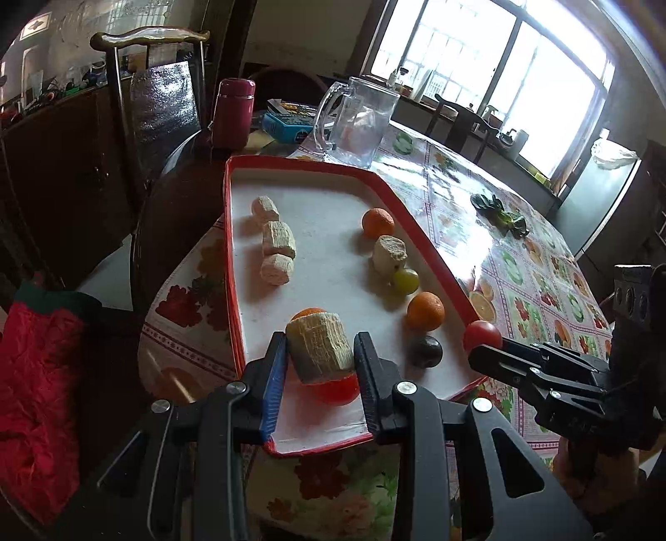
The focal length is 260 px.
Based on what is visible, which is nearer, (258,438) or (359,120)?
(258,438)

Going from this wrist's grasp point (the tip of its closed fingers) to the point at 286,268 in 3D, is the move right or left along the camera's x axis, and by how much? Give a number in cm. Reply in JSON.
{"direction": "left", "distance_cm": 2.5}

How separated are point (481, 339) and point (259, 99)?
190.7cm

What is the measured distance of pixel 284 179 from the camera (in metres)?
0.305

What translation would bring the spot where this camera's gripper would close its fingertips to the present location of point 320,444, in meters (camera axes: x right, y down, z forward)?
(0.000, 0.071, 0.002)

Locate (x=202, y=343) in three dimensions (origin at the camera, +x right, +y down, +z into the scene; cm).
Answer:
(-8.3, 5.1, 16.4)

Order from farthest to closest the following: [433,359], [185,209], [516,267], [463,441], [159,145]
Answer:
1. [159,145]
2. [516,267]
3. [185,209]
4. [433,359]
5. [463,441]

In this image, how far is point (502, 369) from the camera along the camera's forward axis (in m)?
0.120

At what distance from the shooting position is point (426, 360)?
0.574ft

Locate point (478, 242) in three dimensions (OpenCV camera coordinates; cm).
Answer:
(26.9, -5.1, 37.3)

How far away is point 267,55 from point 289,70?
215 millimetres

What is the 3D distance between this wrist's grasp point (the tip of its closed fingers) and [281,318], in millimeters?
62

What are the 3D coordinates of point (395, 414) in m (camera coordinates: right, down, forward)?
(0.024, 0.045, 0.070)

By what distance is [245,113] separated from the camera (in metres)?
0.371

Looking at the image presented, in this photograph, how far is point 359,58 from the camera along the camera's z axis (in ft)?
3.982

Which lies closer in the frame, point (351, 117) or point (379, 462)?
point (379, 462)

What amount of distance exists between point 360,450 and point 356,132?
384 millimetres

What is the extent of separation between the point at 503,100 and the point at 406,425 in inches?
82.10

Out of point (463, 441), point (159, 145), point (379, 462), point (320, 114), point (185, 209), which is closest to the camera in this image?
point (463, 441)

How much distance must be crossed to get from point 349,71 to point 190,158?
150.9cm

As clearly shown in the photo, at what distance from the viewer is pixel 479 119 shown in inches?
45.54

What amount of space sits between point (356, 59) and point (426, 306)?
1.751 metres

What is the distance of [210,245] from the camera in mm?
221

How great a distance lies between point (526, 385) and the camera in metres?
0.105

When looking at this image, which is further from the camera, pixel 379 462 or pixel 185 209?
pixel 185 209

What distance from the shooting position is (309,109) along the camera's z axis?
588 millimetres

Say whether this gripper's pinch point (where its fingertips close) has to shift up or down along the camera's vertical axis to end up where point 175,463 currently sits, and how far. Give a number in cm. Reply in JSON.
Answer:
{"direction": "down", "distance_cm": 1.9}
